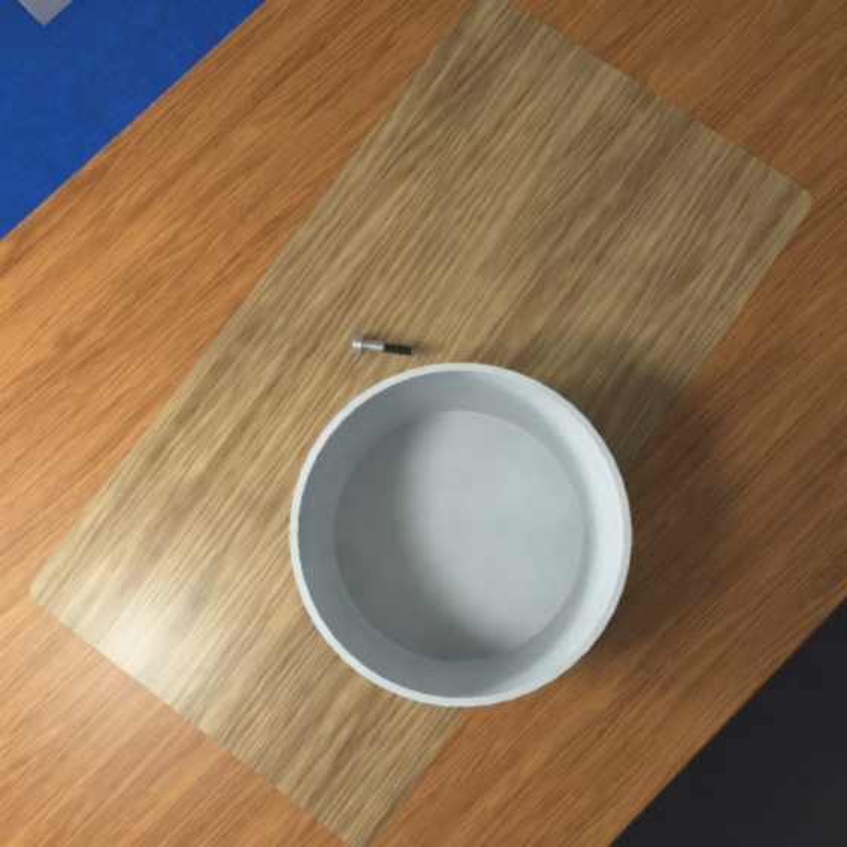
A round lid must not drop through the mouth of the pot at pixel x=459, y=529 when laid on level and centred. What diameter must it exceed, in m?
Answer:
0.193
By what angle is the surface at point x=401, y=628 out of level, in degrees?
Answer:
0
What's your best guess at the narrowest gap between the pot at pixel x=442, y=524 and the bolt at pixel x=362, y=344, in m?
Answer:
0.038
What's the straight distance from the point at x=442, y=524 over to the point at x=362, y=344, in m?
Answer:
0.142
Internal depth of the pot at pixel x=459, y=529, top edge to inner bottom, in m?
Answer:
0.107
